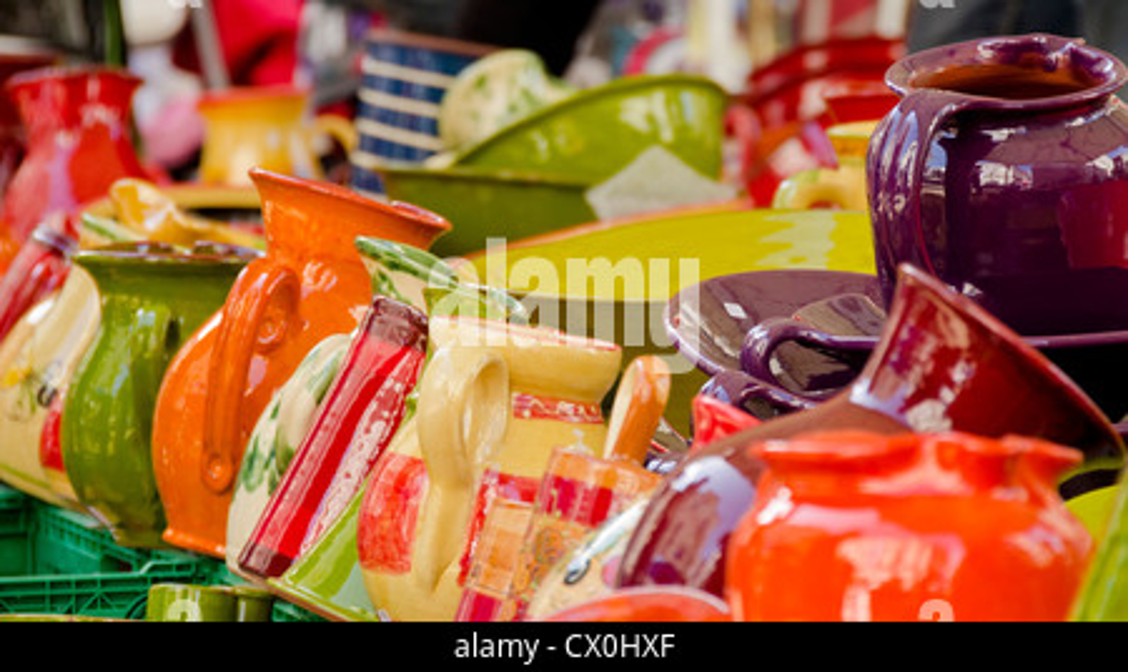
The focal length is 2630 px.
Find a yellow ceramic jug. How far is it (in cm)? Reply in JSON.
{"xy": [477, 462], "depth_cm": 121.1}
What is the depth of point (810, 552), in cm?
96.4
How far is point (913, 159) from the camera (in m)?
1.21
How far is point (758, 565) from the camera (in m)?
0.97
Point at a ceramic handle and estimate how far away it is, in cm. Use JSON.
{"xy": [457, 445], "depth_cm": 119.4}
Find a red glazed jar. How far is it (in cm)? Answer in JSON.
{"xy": [908, 530], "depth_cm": 96.3}
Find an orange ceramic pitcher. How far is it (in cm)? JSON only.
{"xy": [264, 339], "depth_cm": 153.5}
